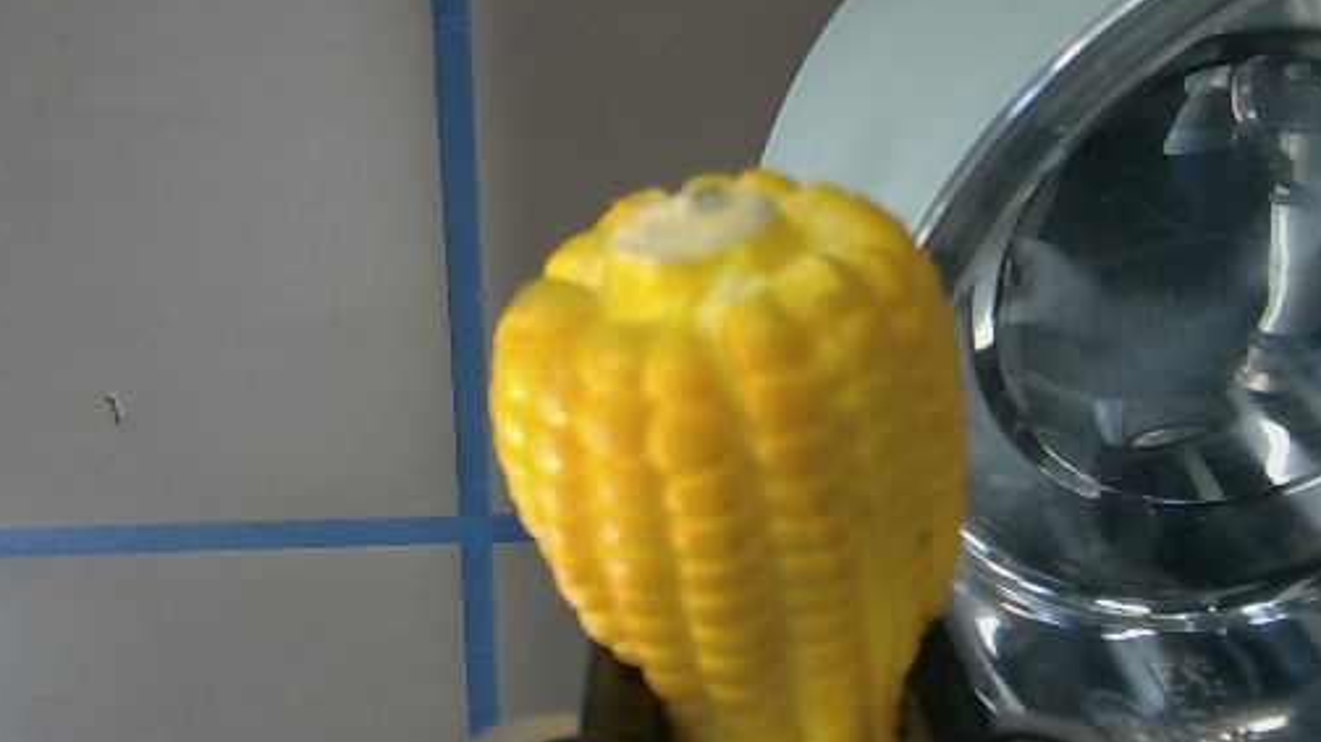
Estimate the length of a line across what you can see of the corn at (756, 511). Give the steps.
True span ≈ 4.8 cm
Edges: (520, 511), (960, 511)
Span in the image = 960 − 520 = 440 px
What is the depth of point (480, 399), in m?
0.36
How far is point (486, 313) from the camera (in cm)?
34.8
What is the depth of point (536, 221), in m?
0.34
